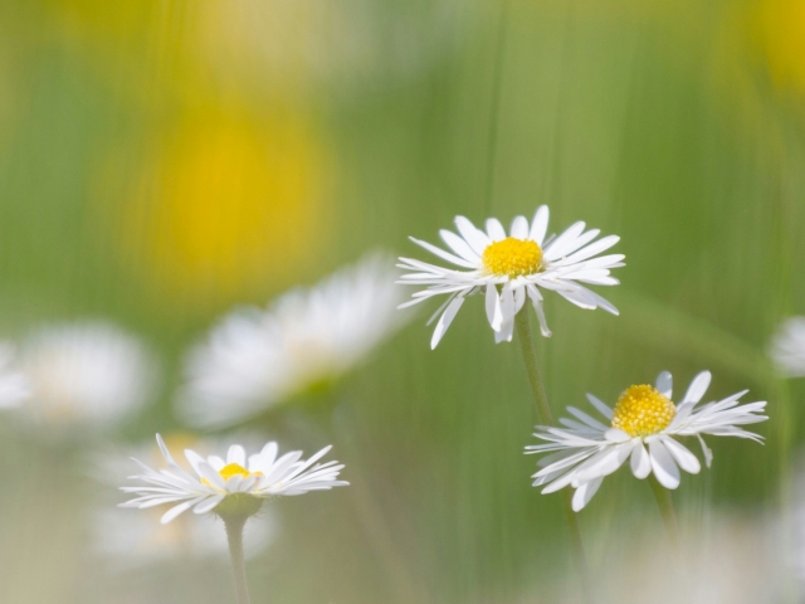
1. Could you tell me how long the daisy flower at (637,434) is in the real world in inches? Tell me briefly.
I'd put the daisy flower at (637,434) at 0.8 inches.
